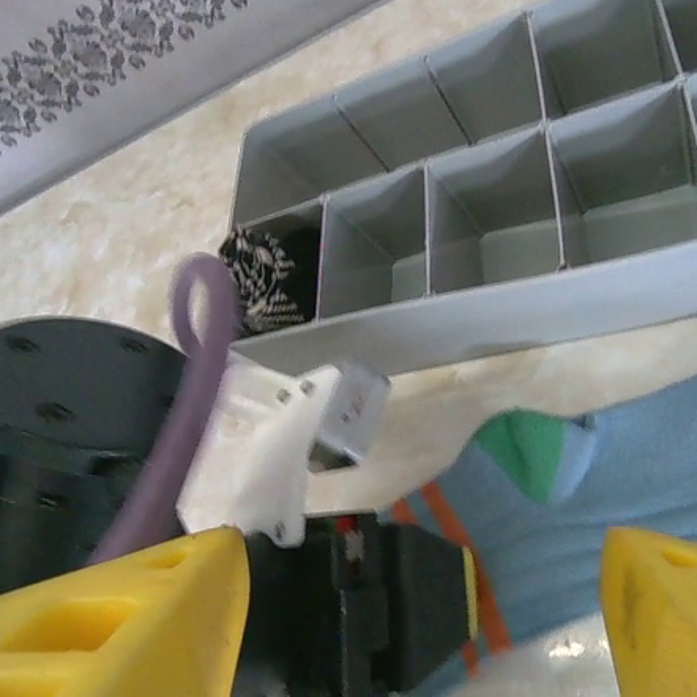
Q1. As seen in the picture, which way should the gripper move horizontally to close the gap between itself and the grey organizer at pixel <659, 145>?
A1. Right

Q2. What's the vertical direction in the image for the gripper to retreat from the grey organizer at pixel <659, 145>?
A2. Down

